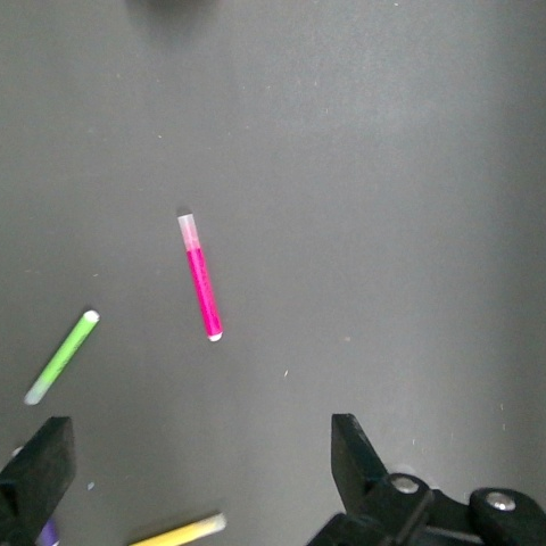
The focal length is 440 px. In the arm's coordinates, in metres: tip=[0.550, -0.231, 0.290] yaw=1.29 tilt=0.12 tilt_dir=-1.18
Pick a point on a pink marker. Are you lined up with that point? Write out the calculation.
Pink marker: pixel (199, 270)
Going straight down, the gripper lands at: (249, 291)
Offset right in the picture ≈ -0.051 m
Offset up in the picture ≈ 0.024 m
Picture right, in the arm's axes = (cos(yaw), sin(yaw)) = (cos(1.29), sin(1.29)) = (0.277, 0.961)
Picture up, in the arm's axes = (-sin(yaw), cos(yaw)) = (-0.961, 0.277)
Move = offset right · picture right + offset up · picture up = -0.051 · (0.277, 0.961) + 0.024 · (-0.961, 0.277) = (-0.037, -0.042) m
Target = tip + move = (0.550, -0.231) + (-0.037, -0.042) = (0.513, -0.273) m
Length of the move = √((-0.037)² + (-0.042)²) = 0.056 m
Lined up (within 0.02 m)? 0.056 ≥ 0.02, so no
